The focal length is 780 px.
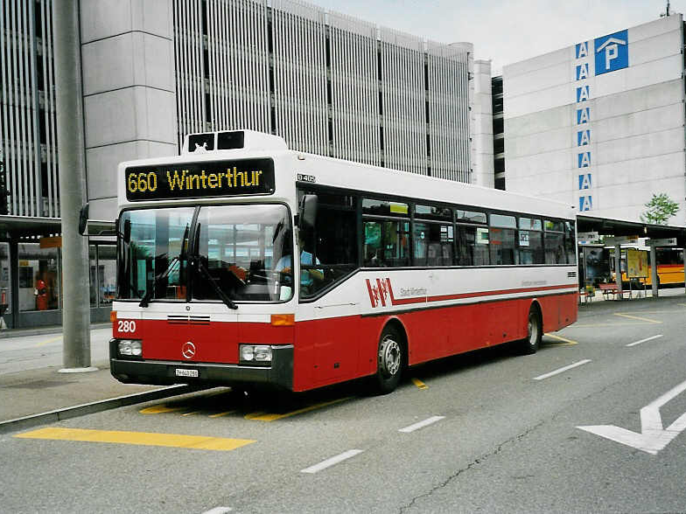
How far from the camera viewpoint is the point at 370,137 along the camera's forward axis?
46910mm

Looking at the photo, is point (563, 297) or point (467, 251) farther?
point (563, 297)

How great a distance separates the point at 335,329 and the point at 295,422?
127cm

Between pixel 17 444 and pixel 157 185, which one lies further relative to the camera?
pixel 157 185

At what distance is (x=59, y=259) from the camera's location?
2838 cm

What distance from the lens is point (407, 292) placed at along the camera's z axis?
1085 centimetres

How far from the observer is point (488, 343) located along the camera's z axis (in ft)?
44.1

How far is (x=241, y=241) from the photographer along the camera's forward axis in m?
8.69

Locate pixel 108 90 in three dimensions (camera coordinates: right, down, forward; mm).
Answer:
(-10721, -7635, 35663)

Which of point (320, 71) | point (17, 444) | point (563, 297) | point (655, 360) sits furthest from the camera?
point (320, 71)

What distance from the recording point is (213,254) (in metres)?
8.79

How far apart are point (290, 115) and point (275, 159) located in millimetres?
39568

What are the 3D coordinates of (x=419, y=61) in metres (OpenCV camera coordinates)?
(3.65, -9.32, 37.13)

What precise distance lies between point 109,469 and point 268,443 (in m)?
1.55

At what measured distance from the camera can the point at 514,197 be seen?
14.9 m

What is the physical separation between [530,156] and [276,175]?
54.8ft

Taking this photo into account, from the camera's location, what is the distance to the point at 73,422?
29.1ft

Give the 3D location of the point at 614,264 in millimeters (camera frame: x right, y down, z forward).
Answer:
(19395, 530, 55669)

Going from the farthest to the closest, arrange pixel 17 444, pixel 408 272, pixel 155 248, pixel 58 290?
pixel 58 290 > pixel 408 272 > pixel 155 248 > pixel 17 444

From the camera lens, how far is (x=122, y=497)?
5.59 m

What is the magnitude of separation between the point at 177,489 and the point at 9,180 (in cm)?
3775

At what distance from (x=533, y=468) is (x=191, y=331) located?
4264 mm

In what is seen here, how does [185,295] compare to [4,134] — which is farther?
[4,134]
